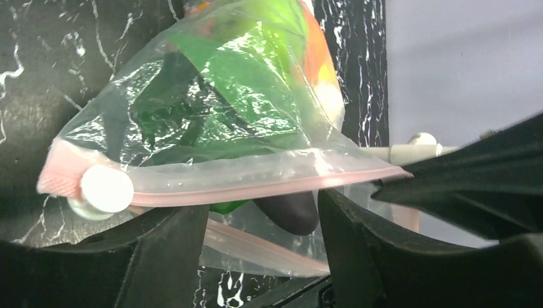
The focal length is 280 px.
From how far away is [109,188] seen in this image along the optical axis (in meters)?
0.112

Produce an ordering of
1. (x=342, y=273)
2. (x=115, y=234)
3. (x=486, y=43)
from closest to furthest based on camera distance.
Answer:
1. (x=115, y=234)
2. (x=342, y=273)
3. (x=486, y=43)

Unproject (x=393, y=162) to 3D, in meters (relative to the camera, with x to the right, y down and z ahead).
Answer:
(0.186, 0.009, 0.403)

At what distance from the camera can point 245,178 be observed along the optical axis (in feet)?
0.402

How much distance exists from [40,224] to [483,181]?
0.943 feet

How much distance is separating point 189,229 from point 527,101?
0.727 meters

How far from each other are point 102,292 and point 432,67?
79.8 cm

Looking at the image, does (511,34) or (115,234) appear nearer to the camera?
(115,234)

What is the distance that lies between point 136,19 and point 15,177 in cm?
16.9

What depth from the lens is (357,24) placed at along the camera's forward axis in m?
0.584

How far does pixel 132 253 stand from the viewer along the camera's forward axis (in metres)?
0.067

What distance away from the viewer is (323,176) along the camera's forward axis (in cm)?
12.8

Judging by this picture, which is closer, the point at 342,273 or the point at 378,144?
the point at 342,273

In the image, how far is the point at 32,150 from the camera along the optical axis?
0.678 feet

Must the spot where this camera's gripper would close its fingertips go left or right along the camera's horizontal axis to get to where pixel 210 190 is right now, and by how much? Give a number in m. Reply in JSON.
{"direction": "left", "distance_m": 0.021}

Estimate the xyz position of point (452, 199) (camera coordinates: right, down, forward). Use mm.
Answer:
(98, 23, 144)

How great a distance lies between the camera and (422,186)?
0.137m

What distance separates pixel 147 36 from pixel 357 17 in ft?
1.562

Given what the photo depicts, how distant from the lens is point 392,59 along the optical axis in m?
0.726

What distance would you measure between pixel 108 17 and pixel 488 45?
727mm

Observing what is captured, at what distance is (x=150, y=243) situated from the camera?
0.251ft

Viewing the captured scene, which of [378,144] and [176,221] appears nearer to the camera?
[176,221]

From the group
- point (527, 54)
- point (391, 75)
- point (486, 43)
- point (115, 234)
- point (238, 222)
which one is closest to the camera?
point (115, 234)

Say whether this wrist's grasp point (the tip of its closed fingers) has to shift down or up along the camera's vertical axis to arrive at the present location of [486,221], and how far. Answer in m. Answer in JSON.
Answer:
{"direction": "down", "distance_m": 0.018}

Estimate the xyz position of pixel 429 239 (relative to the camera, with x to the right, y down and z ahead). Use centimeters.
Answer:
(4.7, 2.4, 7.9)

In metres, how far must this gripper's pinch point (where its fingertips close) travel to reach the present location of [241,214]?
0.212

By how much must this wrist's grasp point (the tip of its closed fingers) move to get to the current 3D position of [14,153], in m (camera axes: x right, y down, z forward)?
(-0.182, -0.020, 0.050)
